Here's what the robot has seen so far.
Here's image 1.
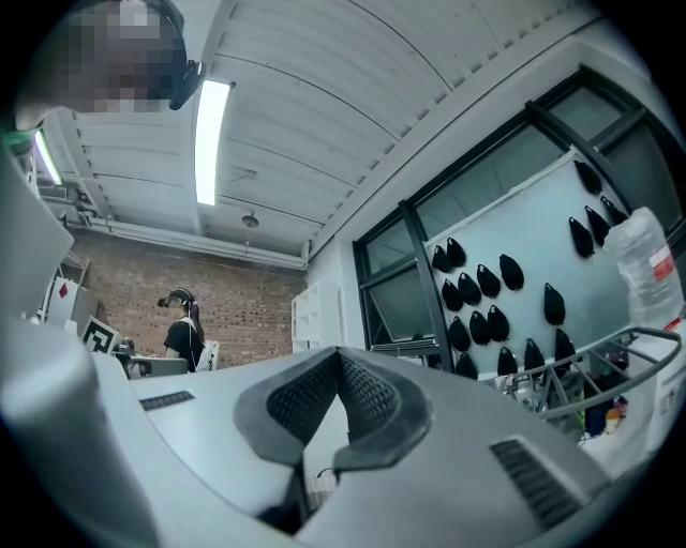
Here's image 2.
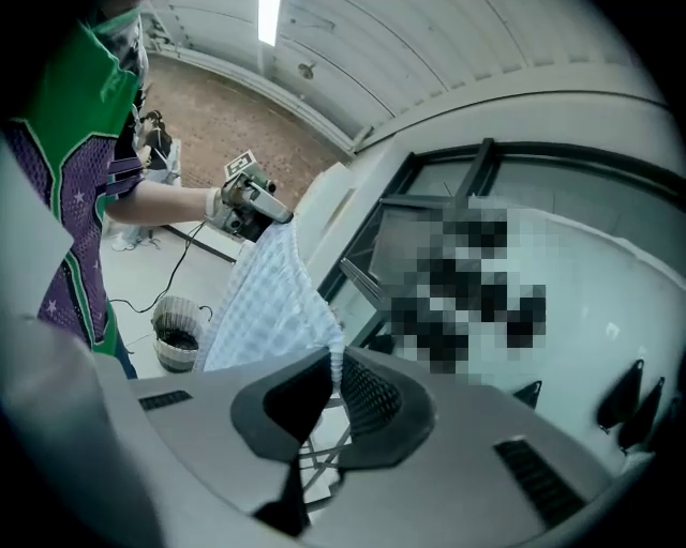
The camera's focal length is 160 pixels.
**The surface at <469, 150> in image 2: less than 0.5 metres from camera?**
No.

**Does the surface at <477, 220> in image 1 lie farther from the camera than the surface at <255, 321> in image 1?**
No.

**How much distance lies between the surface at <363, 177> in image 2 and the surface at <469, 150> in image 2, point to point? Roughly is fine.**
About 1.1 metres apart.

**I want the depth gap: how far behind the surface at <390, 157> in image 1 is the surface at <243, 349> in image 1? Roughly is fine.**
Roughly 0.6 metres.

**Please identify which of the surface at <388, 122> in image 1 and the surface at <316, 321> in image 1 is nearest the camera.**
The closer one is the surface at <388, 122> in image 1.

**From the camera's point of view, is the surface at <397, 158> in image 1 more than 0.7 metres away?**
Yes.

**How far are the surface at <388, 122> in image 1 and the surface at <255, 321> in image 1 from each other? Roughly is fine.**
roughly 3.0 metres

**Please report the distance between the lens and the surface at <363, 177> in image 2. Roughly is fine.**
Its depth is about 1.7 metres.

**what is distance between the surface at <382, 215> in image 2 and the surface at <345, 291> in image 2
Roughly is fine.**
It comes to 1.0 metres.

